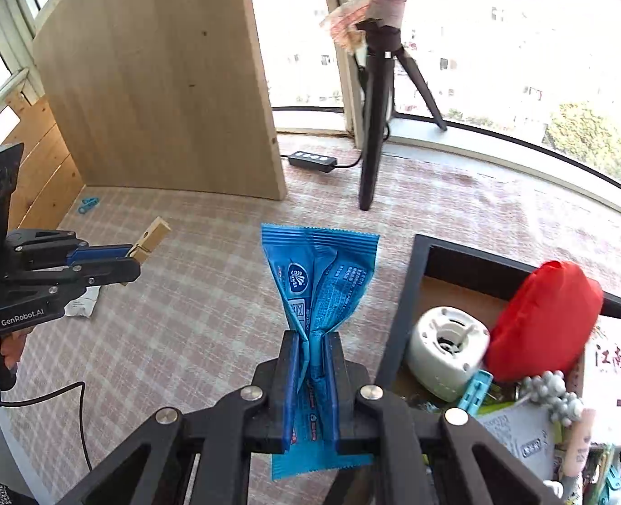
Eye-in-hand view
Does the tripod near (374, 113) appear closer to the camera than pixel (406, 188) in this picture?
Yes
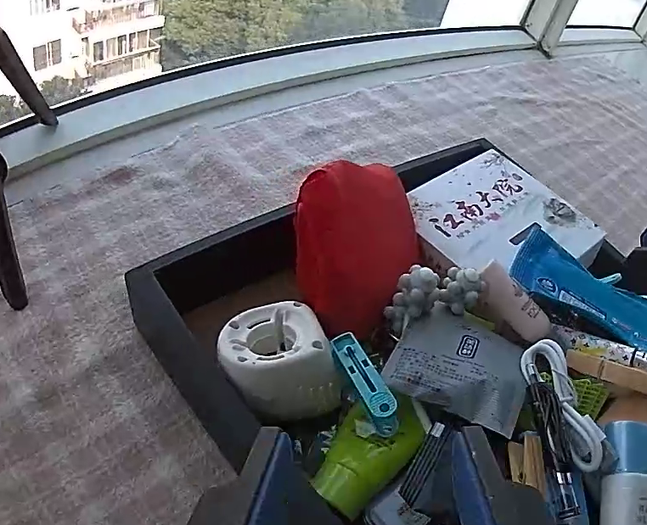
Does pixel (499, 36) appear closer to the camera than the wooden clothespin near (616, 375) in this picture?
No
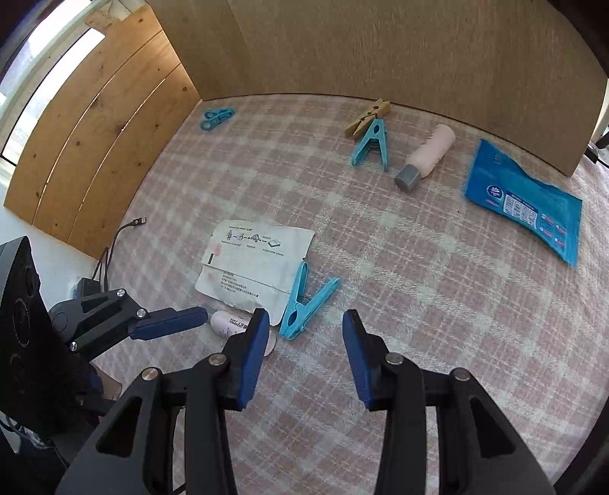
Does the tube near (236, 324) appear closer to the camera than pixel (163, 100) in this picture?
Yes
